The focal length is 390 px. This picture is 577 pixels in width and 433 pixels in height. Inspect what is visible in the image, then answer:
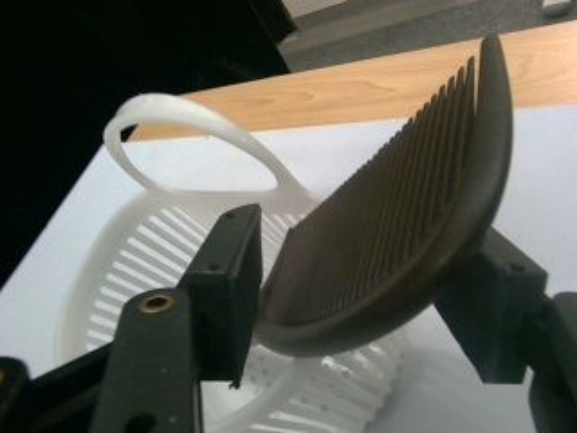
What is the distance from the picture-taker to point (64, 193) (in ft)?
3.689

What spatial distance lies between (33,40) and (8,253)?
55.2 cm

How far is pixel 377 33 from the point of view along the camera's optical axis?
4.835 feet

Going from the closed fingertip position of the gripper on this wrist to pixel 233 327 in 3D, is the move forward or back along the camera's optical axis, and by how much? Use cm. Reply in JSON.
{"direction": "back", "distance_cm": 3.8}

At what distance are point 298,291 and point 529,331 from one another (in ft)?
0.153

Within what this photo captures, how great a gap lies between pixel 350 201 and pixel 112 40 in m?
1.373

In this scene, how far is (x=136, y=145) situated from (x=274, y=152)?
0.717 feet

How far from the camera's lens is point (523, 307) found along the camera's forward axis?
0.068 metres

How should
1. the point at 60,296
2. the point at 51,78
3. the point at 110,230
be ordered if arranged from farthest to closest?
the point at 51,78, the point at 60,296, the point at 110,230

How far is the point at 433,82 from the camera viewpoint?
11.79 inches

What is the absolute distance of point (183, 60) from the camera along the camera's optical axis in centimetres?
134.8

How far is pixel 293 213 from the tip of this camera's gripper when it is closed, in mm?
41

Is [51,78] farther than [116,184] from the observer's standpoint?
Yes

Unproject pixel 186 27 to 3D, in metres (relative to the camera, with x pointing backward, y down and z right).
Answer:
(-1.283, -0.611, -0.328)

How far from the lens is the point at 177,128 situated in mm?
475

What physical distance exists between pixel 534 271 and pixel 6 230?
120.5 centimetres

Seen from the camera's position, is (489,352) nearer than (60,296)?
Yes

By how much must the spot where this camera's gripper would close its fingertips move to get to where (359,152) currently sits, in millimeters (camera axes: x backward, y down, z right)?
(-160, -51, 35)

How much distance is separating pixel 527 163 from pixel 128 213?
0.689ft

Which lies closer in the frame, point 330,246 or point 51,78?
point 330,246

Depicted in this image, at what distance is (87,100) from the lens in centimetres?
117.0

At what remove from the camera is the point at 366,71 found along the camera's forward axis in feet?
1.151

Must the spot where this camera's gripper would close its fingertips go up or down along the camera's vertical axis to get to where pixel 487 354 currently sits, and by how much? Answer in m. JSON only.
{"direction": "down", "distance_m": 0.021}

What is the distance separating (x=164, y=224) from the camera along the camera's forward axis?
212mm

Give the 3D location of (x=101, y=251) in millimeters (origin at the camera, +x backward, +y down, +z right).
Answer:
(-199, 17, -92)

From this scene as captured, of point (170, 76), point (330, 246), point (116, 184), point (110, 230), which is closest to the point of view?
point (330, 246)

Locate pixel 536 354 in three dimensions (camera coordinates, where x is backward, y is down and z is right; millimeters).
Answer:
(-67, 24, 44)
